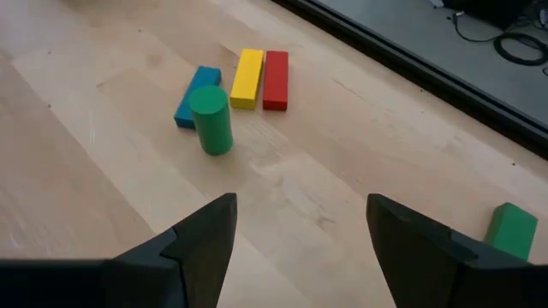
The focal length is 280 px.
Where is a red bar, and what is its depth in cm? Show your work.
Location: (276, 63)
Opposite edges: (264, 80), (287, 81)
Size in pixels = sqrt((287 - 264)^2 + (81 - 80)^2) = 23 px
Real size: about 2.4 cm
Depth = focal length * real size / size in pixels = 280 * 2.4 / 23 = 29.2 cm
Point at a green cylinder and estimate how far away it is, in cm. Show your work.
Location: (208, 99)
Opposite edges: (194, 123), (229, 118)
Size in pixels = sqrt((229 - 194)^2 + (123 - 118)^2) = 35 px
Real size: about 2.8 cm
Depth = focal length * real size / size in pixels = 280 * 2.8 / 35 = 22.4 cm
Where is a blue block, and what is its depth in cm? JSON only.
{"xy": [206, 77], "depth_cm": 28.8}
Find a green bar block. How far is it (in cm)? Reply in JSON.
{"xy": [512, 227], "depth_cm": 21.8}
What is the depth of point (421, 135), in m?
0.277
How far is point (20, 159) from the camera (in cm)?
24.5
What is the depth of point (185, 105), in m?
0.268
